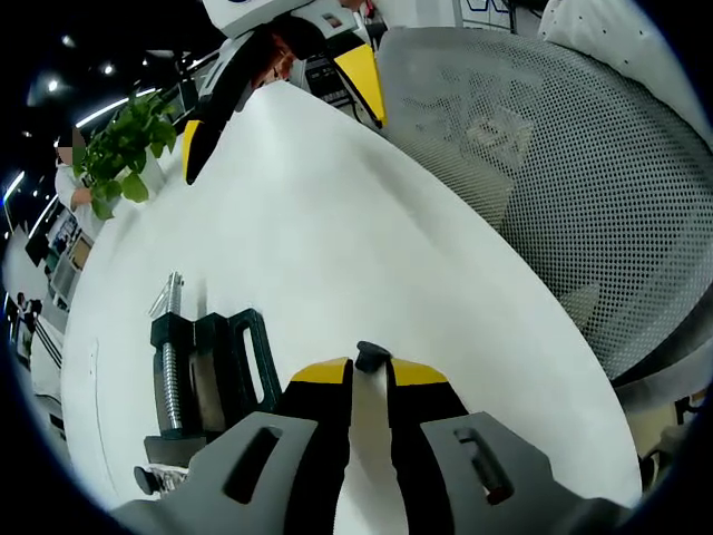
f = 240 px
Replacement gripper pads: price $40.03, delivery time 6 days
Point <393, 269> or point <293, 225>: which one is nearer the camera?
point <393, 269>
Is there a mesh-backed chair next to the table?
Yes, there is a mesh-backed chair beside the table.
Distance from camera: which is greater, point <324, 321> or the small dark rubber stopper near <370, 354>?
point <324, 321>
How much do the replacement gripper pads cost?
$40.03
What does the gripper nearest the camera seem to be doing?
Gripping a small dark object
point <408, 74> further from lens than point <244, 280>
yep
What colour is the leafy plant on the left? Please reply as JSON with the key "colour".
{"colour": "green"}
